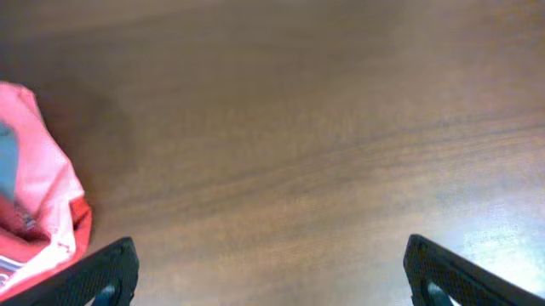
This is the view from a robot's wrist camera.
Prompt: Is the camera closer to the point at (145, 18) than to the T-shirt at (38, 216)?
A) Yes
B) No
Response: B)

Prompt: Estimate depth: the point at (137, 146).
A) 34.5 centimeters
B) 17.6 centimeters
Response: A)

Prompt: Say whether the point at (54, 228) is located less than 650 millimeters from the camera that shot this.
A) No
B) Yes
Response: B)

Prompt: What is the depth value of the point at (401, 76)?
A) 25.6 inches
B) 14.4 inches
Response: B)

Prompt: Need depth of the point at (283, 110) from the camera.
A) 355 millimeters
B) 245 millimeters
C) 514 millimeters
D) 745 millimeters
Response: A)

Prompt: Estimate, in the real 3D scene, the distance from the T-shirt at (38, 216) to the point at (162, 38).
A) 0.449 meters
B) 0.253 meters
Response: B)

